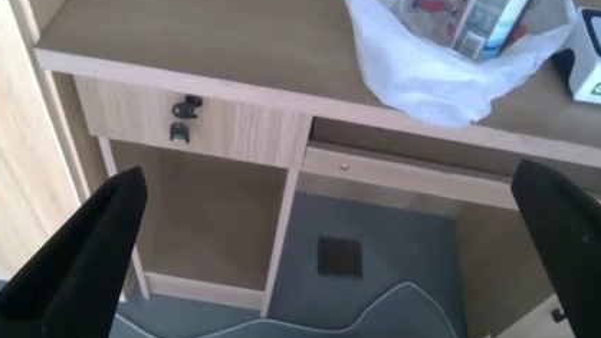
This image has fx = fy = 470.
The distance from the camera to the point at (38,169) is 69 centimetres.
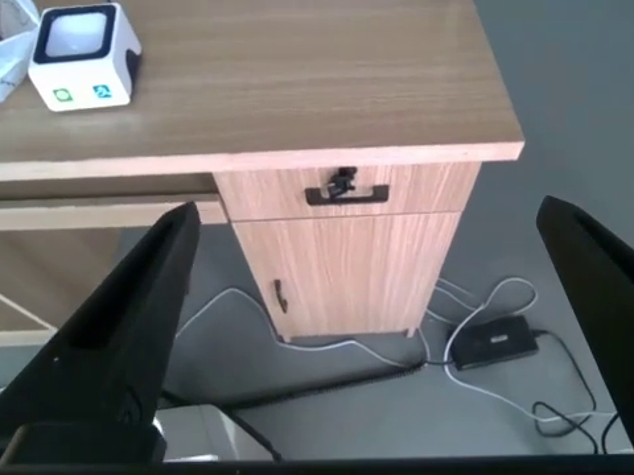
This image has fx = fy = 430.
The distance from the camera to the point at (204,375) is 103 centimetres.
